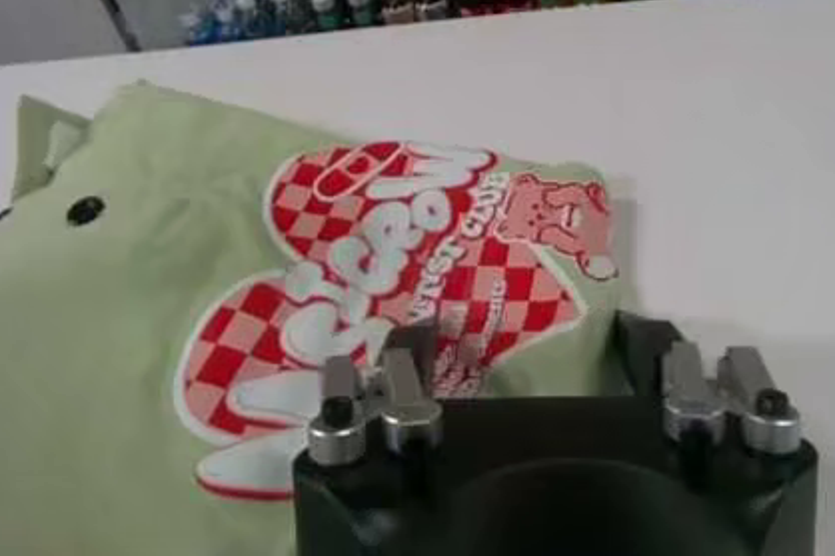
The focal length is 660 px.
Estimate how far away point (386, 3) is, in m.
1.247
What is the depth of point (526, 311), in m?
0.234
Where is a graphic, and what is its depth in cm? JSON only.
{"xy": [382, 217], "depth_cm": 28.7}
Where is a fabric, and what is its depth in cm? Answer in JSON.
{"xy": [218, 251], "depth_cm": 29.8}
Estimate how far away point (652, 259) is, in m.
0.257
